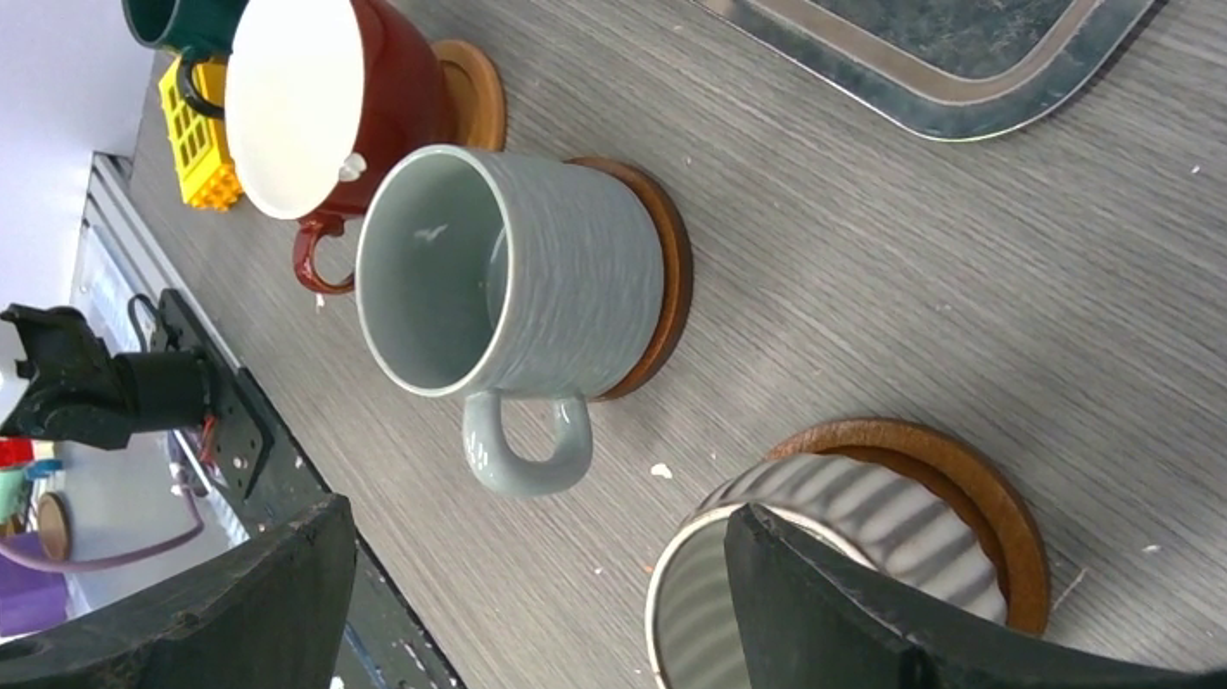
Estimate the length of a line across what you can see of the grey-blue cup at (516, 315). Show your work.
Physical size: about 12.1 cm
Opposite edges: (359, 239), (628, 369)
Apparent size = sqrt((628 - 359)^2 + (369 - 239)^2) = 299 px
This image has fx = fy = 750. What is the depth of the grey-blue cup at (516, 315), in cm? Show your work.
Distance from the camera = focal length * physical size / apparent size = 750 * 12.1 / 299 = 30.4 cm
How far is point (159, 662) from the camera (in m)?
0.076
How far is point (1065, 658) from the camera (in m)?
0.070
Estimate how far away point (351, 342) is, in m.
0.475
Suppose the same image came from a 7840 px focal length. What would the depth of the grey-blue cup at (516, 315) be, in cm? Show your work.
Distance from the camera = focal length * physical size / apparent size = 7840 * 12.1 / 299 = 317.3 cm
